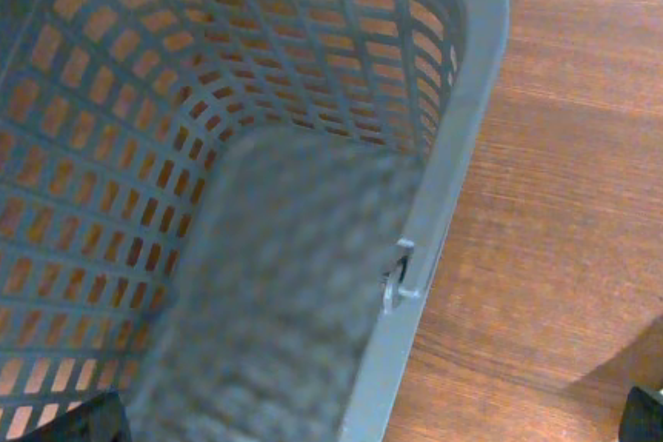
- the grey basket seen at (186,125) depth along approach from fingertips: 38.0 cm
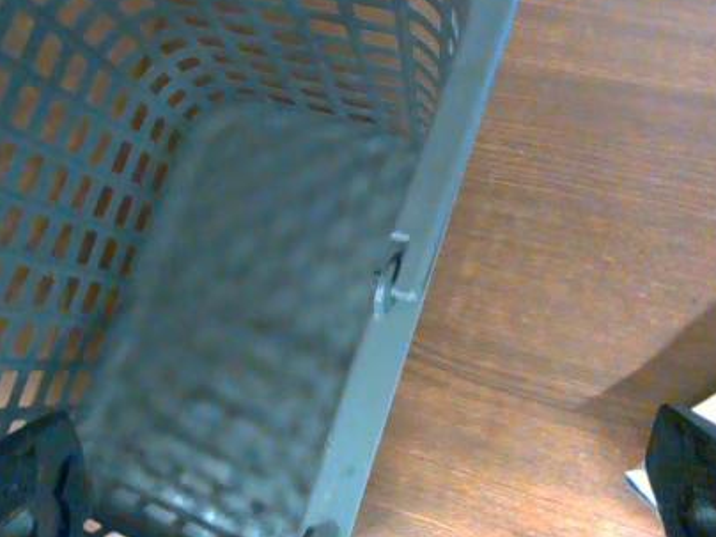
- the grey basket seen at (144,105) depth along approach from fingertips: 38.5 cm
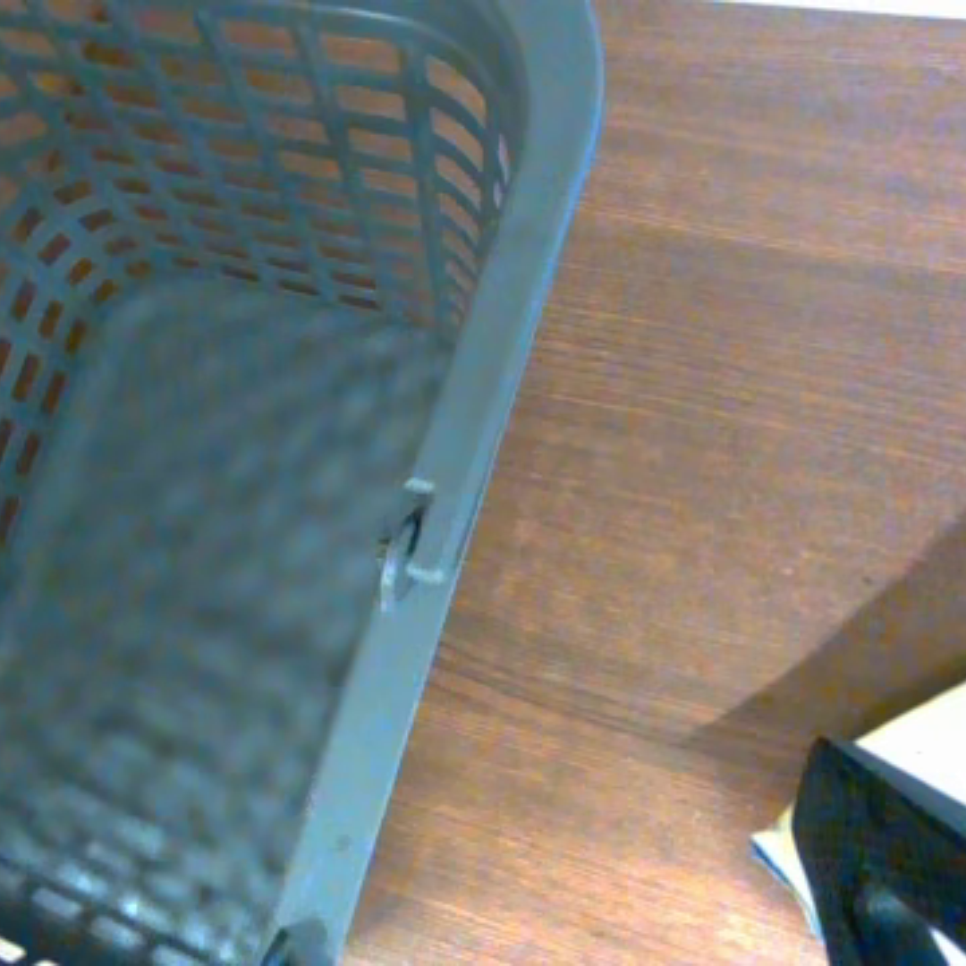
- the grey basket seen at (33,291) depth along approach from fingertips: 38.3 cm
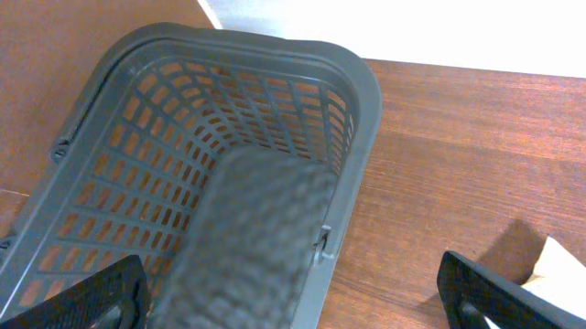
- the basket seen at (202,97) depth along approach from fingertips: 34.3 cm
